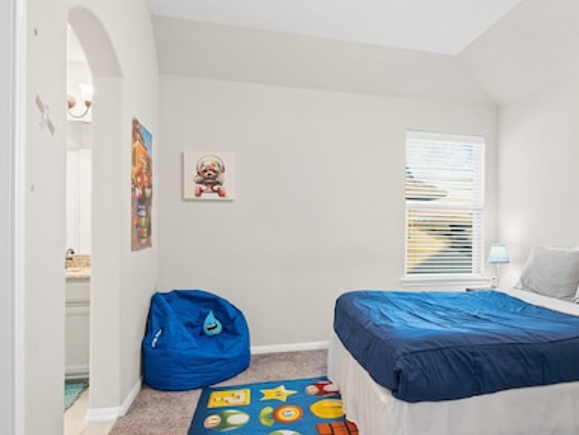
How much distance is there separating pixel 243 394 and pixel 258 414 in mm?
361

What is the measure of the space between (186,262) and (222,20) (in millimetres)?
2086

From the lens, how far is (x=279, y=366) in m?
3.58

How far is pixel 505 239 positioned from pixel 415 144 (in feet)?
4.71

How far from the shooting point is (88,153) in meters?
4.18

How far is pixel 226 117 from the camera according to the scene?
409cm

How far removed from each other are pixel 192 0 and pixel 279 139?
132cm

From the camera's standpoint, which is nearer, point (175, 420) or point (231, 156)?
point (175, 420)

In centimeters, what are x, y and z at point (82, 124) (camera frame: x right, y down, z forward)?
(-181, -83, 419)

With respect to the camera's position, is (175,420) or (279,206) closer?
(175,420)

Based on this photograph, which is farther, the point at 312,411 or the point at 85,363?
the point at 85,363

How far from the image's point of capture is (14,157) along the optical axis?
152 centimetres

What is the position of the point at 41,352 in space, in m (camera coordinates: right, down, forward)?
(-0.91, 0.52, 1.75)

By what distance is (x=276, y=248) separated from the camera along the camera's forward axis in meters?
4.10

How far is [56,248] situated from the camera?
1.91m

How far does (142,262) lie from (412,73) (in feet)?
9.80

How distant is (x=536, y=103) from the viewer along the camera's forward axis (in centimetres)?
376

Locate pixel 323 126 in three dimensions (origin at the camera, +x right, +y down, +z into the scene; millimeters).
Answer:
(371, -903, 4191)

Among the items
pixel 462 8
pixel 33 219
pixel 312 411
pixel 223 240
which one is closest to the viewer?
pixel 33 219

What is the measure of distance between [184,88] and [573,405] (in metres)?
3.83

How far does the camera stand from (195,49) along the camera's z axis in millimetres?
3843

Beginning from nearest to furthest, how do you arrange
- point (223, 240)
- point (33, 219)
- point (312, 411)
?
point (33, 219) < point (312, 411) < point (223, 240)

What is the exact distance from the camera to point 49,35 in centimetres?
185
